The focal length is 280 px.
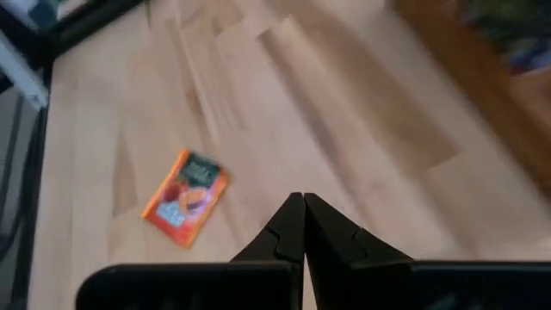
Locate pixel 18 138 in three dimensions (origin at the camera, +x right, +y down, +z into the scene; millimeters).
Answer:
(-374, -25, 392)

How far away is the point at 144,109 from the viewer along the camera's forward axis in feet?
1.090

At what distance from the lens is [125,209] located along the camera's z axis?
0.902 ft

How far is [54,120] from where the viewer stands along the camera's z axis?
1.265 ft

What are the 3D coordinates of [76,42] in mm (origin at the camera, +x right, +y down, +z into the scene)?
(-342, -189, 459)

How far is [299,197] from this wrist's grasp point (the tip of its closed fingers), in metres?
0.012

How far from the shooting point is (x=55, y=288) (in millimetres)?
261

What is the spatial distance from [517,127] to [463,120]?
0.135ft

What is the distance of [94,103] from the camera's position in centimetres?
37.1

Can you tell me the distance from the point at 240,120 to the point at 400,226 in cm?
17.1

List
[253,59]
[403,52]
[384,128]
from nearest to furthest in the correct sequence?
[384,128] < [403,52] < [253,59]

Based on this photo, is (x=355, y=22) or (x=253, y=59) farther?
(x=253, y=59)

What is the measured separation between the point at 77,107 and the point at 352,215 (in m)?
0.395

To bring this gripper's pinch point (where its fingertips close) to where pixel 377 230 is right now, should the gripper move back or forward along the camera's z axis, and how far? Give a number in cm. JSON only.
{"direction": "forward", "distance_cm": 8.4}

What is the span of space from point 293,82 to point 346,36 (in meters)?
0.071

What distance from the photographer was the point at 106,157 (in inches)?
12.51

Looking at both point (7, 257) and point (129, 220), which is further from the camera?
point (7, 257)

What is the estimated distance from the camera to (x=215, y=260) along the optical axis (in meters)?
0.222

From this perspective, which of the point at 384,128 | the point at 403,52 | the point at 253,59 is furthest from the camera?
the point at 253,59

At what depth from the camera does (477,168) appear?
0.189 meters

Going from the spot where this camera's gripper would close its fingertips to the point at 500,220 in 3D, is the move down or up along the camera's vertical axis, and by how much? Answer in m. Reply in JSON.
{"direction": "down", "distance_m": 0.022}

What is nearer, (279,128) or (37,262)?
(279,128)

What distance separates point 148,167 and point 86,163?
97 mm

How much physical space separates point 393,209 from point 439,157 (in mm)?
52

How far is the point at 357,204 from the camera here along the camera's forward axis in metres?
0.205

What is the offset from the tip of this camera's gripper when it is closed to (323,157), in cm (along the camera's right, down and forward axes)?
(2.4, -1.7, 12.1)

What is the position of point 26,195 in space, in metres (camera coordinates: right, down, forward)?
(-0.308, 0.047, 0.332)
